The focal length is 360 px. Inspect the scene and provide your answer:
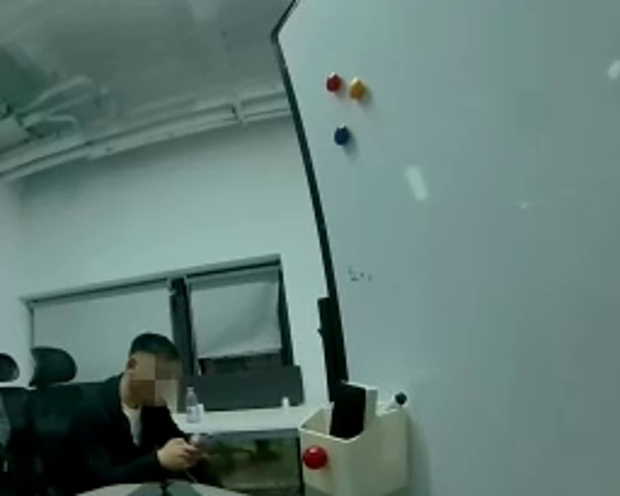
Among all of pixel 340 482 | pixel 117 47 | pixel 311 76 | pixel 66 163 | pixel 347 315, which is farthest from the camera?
pixel 66 163

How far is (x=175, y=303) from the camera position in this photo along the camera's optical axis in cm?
251.5

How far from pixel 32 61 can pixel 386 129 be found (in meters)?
2.813

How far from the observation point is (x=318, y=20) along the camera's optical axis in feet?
2.118

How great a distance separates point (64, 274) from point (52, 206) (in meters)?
0.630

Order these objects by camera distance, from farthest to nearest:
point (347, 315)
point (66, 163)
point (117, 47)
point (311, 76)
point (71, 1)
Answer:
1. point (66, 163)
2. point (117, 47)
3. point (71, 1)
4. point (311, 76)
5. point (347, 315)

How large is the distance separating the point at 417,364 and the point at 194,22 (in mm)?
2700

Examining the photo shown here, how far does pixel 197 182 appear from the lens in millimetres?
2647

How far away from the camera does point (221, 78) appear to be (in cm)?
256.7

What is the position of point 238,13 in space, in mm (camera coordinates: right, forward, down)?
(-384, 2405, -1647)

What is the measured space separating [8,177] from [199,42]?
1.908 m

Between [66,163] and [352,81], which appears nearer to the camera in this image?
[352,81]

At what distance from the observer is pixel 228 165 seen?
8.846 feet

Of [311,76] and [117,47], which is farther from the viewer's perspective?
[117,47]

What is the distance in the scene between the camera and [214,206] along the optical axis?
2.613 meters

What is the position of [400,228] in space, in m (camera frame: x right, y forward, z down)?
(0.119, 0.509, -0.026)

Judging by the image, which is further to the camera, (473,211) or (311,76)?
(311,76)

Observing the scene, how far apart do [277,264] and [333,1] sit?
2.134 meters

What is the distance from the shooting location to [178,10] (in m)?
2.233

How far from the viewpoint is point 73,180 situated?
2597mm

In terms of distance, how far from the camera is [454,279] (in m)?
0.440

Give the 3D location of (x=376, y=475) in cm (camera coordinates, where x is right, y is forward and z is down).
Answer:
(9.8, 41.6, 27.0)

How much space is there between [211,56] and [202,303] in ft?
6.116
